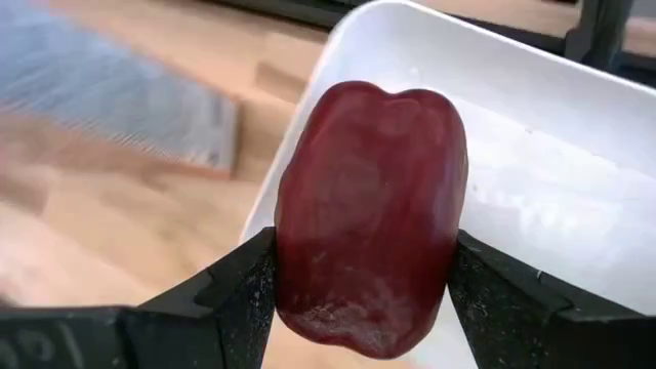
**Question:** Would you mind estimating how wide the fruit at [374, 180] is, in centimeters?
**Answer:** Best guess: 5 cm.

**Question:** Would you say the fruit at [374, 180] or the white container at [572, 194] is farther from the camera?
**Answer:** That would be the white container.

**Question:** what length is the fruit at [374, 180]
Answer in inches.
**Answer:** Roughly 3 in at its longest.

